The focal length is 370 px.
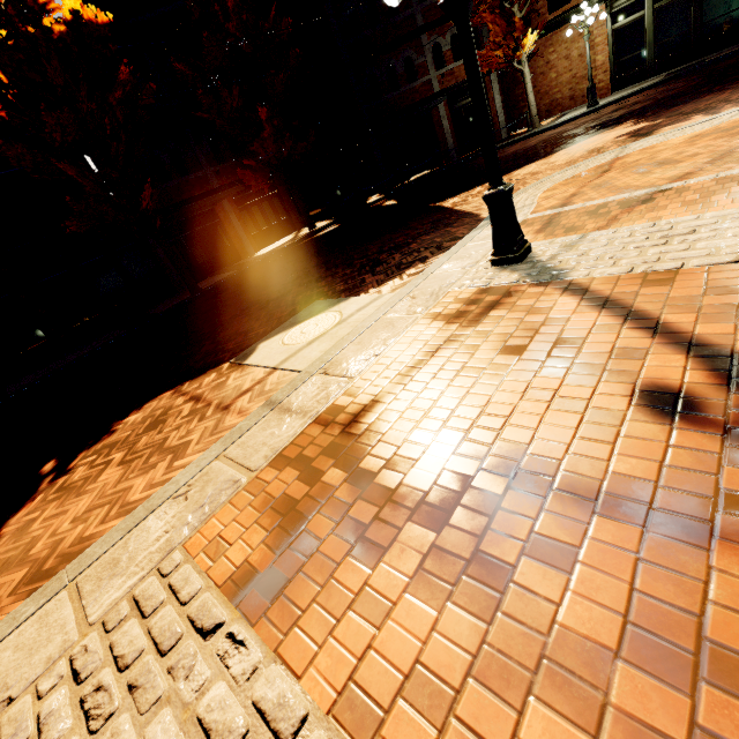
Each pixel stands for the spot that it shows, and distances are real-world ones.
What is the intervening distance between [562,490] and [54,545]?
4.26 meters

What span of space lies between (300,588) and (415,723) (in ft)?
2.65

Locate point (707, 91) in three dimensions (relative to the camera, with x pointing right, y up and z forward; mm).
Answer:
(8969, 7375, 9812)

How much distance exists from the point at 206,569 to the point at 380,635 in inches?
49.6

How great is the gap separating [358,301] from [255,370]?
1955 millimetres

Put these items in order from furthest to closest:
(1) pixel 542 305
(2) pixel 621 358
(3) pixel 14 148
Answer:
(3) pixel 14 148 → (1) pixel 542 305 → (2) pixel 621 358

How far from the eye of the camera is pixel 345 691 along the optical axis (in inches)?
57.7

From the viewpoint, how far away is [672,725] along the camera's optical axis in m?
1.08

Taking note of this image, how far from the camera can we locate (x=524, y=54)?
16828 mm

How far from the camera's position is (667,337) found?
2424mm

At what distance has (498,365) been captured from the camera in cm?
288

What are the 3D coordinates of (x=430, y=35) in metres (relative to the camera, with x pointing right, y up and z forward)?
(3.07, 16.93, 18.72)

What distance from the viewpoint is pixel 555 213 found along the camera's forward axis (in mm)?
5578

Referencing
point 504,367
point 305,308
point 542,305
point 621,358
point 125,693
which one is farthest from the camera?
point 305,308

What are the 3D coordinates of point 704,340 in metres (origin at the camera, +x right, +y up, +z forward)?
(2.08, 0.18, 2.29)

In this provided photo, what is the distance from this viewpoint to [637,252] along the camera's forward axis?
351 cm

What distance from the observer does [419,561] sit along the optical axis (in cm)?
178

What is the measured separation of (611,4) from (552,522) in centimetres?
2405

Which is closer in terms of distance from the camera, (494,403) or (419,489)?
(419,489)

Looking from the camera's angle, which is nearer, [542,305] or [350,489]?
[350,489]

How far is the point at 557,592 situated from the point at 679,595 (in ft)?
1.31

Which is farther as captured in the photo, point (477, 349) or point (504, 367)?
point (477, 349)

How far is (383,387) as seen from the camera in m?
3.26
